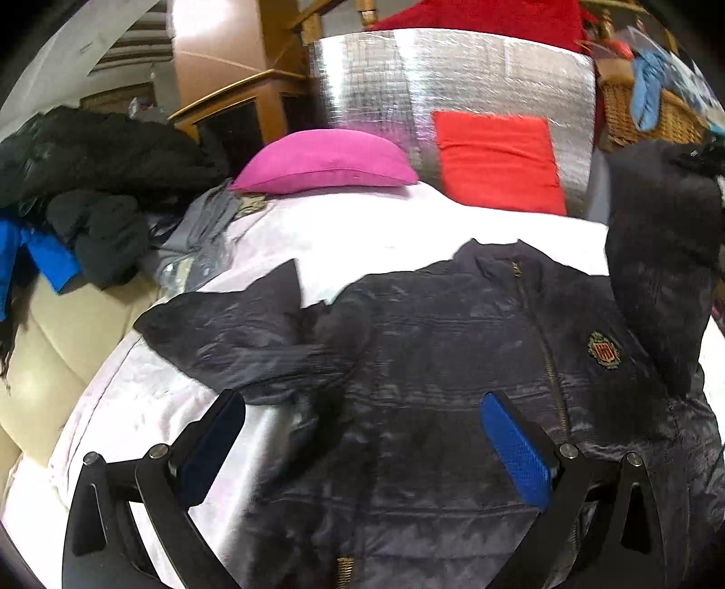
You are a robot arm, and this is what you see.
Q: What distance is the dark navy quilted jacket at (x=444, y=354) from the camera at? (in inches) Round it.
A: About 10 inches
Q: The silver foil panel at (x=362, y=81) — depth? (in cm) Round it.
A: About 69 centimeters
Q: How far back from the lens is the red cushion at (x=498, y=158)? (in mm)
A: About 647 millimeters
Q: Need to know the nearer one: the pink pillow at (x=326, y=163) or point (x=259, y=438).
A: Point (x=259, y=438)
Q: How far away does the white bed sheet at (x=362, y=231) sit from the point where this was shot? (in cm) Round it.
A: About 53 centimeters
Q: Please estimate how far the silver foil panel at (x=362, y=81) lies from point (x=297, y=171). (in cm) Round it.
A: About 53 centimeters
